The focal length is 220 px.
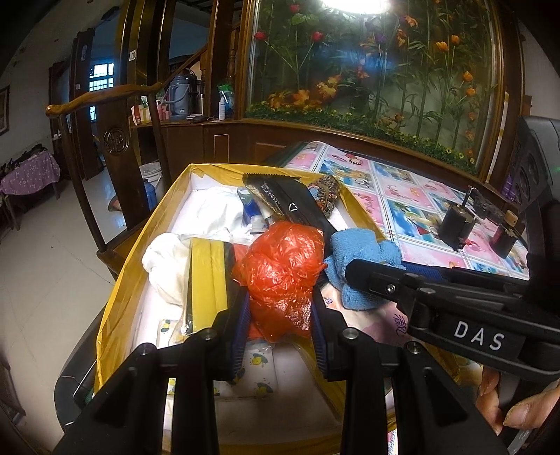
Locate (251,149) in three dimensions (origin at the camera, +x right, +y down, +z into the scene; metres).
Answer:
(-0.199, -0.609, 1.418)

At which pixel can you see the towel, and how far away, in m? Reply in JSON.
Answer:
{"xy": [365, 255], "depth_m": 0.138}

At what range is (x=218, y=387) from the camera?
0.095 m

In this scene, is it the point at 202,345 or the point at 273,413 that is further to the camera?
the point at 273,413

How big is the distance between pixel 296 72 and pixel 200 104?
29.10 inches

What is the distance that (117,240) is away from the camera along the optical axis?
604 mm

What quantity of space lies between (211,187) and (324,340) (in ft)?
0.927

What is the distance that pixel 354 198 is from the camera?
0.893 ft

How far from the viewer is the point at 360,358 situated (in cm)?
6.2

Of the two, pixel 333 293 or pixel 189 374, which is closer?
pixel 189 374

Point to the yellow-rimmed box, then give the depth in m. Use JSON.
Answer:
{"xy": [123, 287], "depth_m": 0.122}

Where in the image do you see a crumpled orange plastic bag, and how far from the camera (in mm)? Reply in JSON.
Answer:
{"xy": [284, 266], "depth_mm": 112}

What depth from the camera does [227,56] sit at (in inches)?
45.75

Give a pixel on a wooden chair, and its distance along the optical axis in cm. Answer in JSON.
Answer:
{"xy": [116, 140], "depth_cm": 50.5}

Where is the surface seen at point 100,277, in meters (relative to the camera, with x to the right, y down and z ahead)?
(-1.170, 0.270, 1.029)

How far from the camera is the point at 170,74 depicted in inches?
55.88

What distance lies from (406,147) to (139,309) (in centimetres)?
151.5

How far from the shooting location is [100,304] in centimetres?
87.2

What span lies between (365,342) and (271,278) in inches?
2.24

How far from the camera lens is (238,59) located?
1069mm

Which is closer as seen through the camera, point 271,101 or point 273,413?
point 273,413
